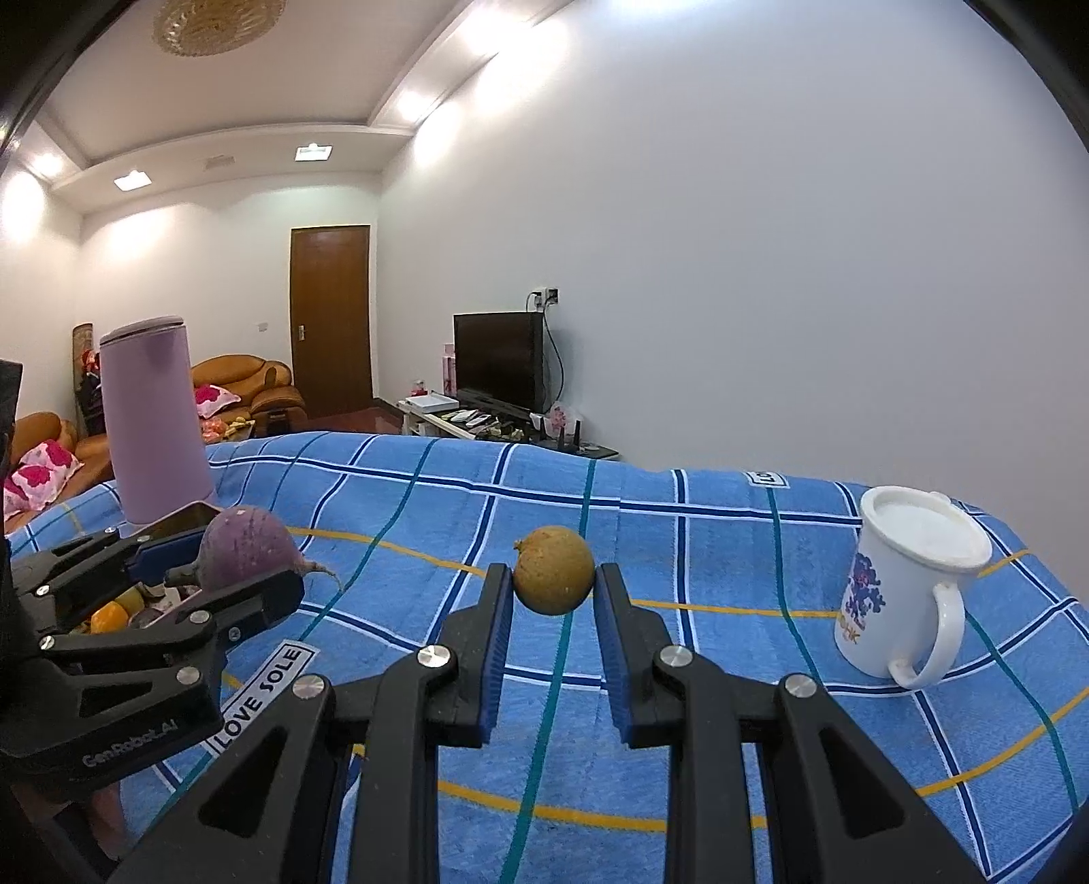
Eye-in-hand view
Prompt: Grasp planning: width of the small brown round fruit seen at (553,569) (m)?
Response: 0.023m

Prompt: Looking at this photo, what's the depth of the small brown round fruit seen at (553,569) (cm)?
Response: 11.3cm

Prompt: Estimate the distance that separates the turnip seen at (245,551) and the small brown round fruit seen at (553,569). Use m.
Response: 0.113m

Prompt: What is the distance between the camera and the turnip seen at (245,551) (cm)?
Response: 12.1cm

